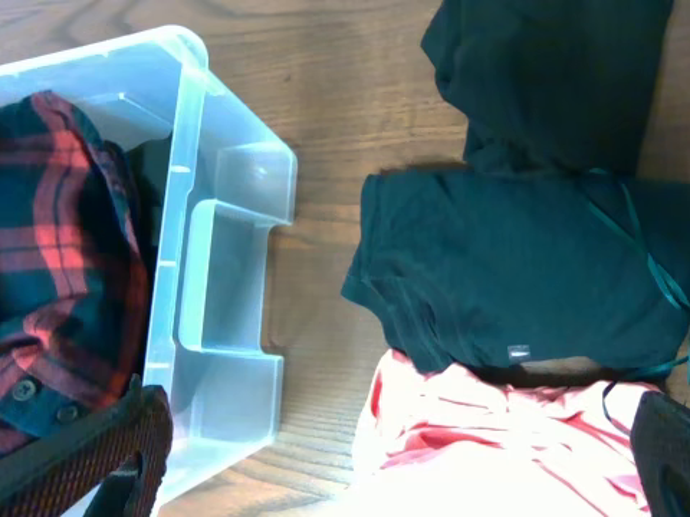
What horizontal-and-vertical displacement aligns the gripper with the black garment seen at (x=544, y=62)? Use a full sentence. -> You point straight at the black garment seen at (x=544, y=62) after moving 7.9 centimeters right and 6.2 centimeters up.
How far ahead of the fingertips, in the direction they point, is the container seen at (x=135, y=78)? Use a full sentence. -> The approach-axis offset between the TCP and the container seen at (x=135, y=78) is 21.8 centimeters.
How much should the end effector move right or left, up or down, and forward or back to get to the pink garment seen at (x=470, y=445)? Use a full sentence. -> The end effector reaches the pink garment seen at (x=470, y=445) with its fingertips after moving 3.8 centimeters right, 13.5 centimeters down and 12.3 centimeters forward.
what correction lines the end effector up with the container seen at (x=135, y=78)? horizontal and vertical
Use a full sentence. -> To point right at the container seen at (x=135, y=78), I need to shift 15.8 centimeters left and 5.4 centimeters up.
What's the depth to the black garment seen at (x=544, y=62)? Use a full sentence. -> The black garment seen at (x=544, y=62) has a depth from the camera of 26.1 centimeters.
